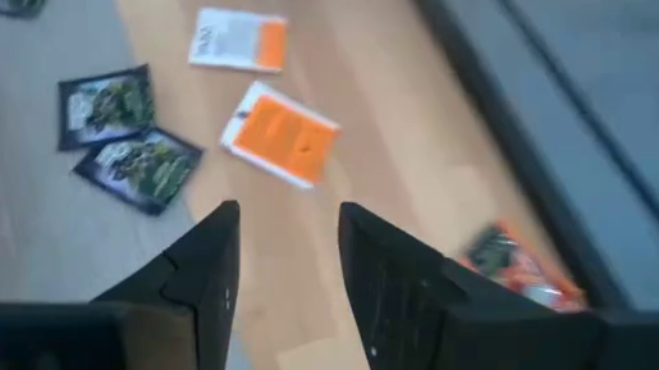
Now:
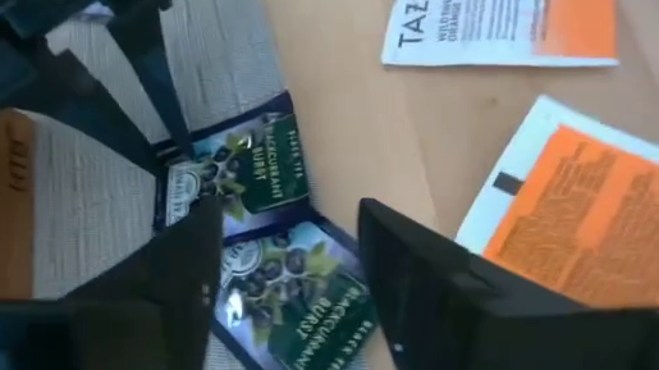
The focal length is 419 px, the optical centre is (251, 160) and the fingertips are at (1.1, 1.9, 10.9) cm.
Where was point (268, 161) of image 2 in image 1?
[135, 101]
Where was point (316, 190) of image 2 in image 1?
[158, 117]
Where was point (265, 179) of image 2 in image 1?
[133, 110]
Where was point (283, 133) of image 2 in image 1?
[143, 87]
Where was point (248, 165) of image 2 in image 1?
[123, 102]
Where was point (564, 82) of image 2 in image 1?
[264, 76]
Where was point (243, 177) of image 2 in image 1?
[120, 108]
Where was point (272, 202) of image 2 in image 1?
[136, 122]
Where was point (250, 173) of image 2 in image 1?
[124, 106]
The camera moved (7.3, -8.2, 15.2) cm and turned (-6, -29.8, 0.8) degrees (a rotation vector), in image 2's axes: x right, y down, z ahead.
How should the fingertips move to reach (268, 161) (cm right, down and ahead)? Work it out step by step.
Same point in image 1: (135, 101)
Lens distortion: small
Corrected for the turn = (135, 101) rotated by (6, 29.8, -0.8) degrees = (357, 55)
Shift in y = 55 - 161 = -106 px
Pixels from centre = 55 - 160 = -105 px
Depth = (focal length * move down - pixels from centre * move ahead) / shift = (419 * (-8.2) - (-105) * 15.2) / (-106) = (-3435.8 - (-1596)) / (-106) = -1839.8 / (-106) = 17.4 cm
Right of the camera = (x - centre x) * depth / focal length = (268 - 251) * 17.4 / 419 = 0.7 cm
Down from the camera = (y - centre y) * depth / focal length = (161 - 160) * 17.4 / 419 = 0.0 cm
From the fingertips = (right, down, depth) - fingertips = (0.7, 0.0, 17.4) - (1.1, 1.9, 10.9) = (-0.4, -1.9, 6.5) cm
Between the fingers? no
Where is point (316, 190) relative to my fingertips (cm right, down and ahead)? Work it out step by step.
Same point in image 1: (158, 117)
Lens distortion: small
Corrected for the turn = (158, 117) rotated by (6, 29.8, -0.8) degrees = (381, 69)
Shift in y = 69 - 190 = -121 px
Pixels from centre = 69 - 160 = -91 px
Depth = (focal length * move down - pixels from centre * move ahead) / shift = (419 * (-8.2) - (-91) * 15.2) / (-121) = (-3435.8 - (-1383.2)) / (-121) = -2052.6 / (-121) = 17.0 cm
Right of the camera = (x - centre x) * depth / focal length = (316 - 251) * 17.0 / 419 = 2.6 cm
Down from the camera = (y - centre y) * depth / focal length = (190 - 160) * 17.0 / 419 = 1.2 cm
From the fingertips = (right, down, depth) - fingertips = (2.6, 1.2, 17.0) - (1.1, 1.9, 10.9) = (1.5, -0.7, 6.1) cm
Between the fingers? no
